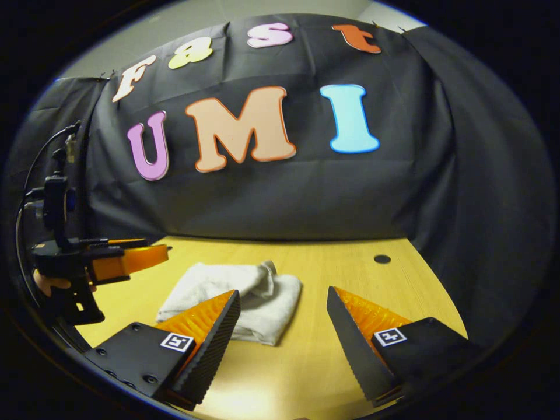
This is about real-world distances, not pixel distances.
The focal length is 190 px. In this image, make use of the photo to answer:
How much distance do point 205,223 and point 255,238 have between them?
0.732ft

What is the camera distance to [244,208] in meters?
0.68

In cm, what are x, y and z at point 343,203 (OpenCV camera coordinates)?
(20.8, -2.3, 58.7)

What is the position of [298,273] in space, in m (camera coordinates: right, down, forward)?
(0.054, 0.204, 0.506)

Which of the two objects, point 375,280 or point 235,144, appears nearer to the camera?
point 375,280

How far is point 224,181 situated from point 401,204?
2.041 feet

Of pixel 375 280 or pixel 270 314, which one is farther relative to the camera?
pixel 375 280

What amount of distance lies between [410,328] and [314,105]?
0.64 m

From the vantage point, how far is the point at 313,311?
1.154 ft

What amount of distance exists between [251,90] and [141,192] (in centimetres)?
65.1

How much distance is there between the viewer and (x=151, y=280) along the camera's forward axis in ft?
1.59

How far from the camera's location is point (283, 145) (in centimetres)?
57.3

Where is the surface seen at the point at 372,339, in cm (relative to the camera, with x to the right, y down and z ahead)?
(4.7, 7.3, 6.4)

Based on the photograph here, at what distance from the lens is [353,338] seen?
75mm

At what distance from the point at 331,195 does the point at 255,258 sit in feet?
1.14

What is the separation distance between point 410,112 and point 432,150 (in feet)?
0.53

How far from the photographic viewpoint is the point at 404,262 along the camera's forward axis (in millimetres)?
461

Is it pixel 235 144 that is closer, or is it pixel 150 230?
pixel 235 144

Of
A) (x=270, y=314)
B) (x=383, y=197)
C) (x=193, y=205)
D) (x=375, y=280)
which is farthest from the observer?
(x=193, y=205)

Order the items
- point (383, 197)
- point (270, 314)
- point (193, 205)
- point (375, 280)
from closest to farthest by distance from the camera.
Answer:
point (270, 314) → point (375, 280) → point (383, 197) → point (193, 205)

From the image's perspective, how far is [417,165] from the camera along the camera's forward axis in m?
0.48

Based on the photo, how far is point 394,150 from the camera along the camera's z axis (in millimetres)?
489

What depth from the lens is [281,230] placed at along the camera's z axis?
687 mm
